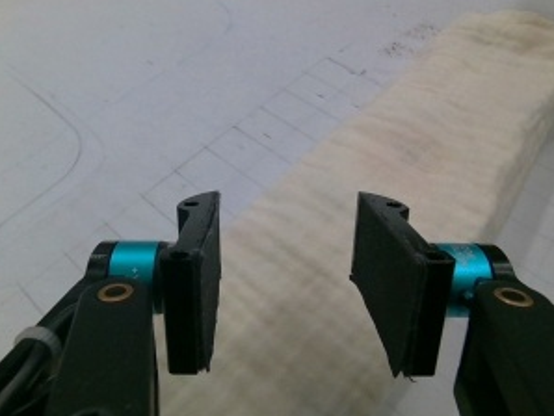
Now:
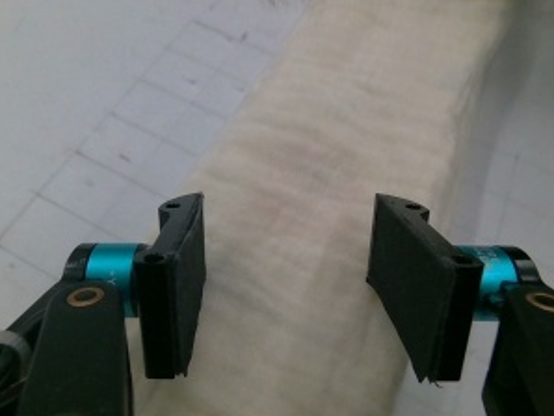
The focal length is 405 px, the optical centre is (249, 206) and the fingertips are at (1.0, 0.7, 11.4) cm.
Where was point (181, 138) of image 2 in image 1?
[307, 130]
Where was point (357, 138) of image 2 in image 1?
[444, 134]
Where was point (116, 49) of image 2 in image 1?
[269, 69]
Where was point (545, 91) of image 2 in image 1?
out of view
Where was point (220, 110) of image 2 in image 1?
[337, 116]
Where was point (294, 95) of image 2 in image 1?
[399, 103]
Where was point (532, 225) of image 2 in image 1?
out of view
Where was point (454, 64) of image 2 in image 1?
[529, 97]
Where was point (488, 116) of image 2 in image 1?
out of view
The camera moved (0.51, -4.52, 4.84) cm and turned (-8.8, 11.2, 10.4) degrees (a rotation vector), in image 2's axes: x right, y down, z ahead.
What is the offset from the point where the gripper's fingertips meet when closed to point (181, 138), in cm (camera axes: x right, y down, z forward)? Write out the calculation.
In image 1: (307, 130)
Lens distortion: small
Corrected for the turn = (307, 130) rotated by (8.8, -11.2, -10.4) degrees = (207, 61)
Disparity in y = 61 - 138 = -77 px
Pixels from centre = 61 - 206 = -145 px
Depth = (focal length * move down - pixels from centre * move ahead) / disparity = (405 * (-4.52) - (-145) * 4.84) / (-77) = (-1830.6 - (-701.8)) / (-77) = -1128.8 / (-77) = 14.7 cm
Right of the camera = (x - centre x) * depth / focal length = (181 - 249) * 14.7 / 405 = -2.5 cm
Down from the camera = (y - centre y) * depth / focal length = (138 - 206) * 14.7 / 405 = -2.5 cm
From the fingertips = (right, down, depth) - fingertips = (-2.5, -2.5, 14.7) - (1.0, 0.7, 11.4) = (-3.5, -3.2, 3.3) cm
If I closed now, would that point be between the fingertips? no
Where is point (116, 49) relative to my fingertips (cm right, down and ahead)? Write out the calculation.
In image 1: (269, 69)
Lens distortion: small
Corrected for the turn = (269, 69) rotated by (8.8, -11.2, -10.4) degrees = (155, -2)
Disparity in y = -2 - 49 = -51 px
Pixels from centre = -2 - 206 = -208 px
Depth = (focal length * move down - pixels from centre * move ahead) / disparity = (405 * (-4.52) - (-208) * 4.84) / (-51) = (-1830.6 - (-1006.72)) / (-51) = -823.88 / (-51) = 16.2 cm
Right of the camera = (x - centre x) * depth / focal length = (116 - 249) * 16.2 / 405 = -5.3 cm
Down from the camera = (y - centre y) * depth / focal length = (49 - 206) * 16.2 / 405 = -6.3 cm
From the fingertips = (right, down, depth) - fingertips = (-5.3, -6.3, 16.2) - (1.0, 0.7, 11.4) = (-6.3, -7.0, 4.8) cm
If I closed now, would that point be between the fingertips? no
